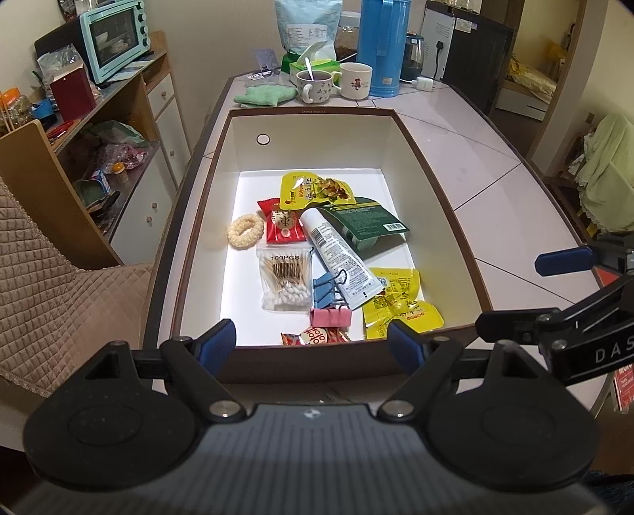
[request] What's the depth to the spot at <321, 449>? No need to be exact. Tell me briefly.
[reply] 0.05 metres, roughly.
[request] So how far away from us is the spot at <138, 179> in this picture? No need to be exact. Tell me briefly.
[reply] Roughly 0.95 metres.
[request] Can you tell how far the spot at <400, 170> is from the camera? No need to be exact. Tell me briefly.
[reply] Depth: 0.39 metres.
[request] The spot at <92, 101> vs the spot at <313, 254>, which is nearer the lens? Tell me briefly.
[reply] It's the spot at <313, 254>.
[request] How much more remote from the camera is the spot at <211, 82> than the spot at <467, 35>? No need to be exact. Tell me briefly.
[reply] Around 0.42 metres deeper.
